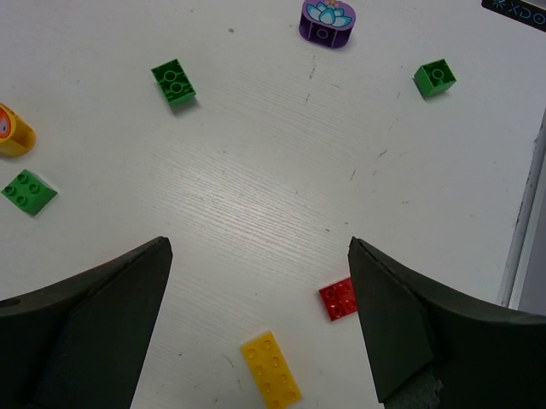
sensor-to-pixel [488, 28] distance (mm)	424
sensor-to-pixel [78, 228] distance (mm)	341
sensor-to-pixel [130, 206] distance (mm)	349
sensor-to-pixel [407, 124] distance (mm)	387
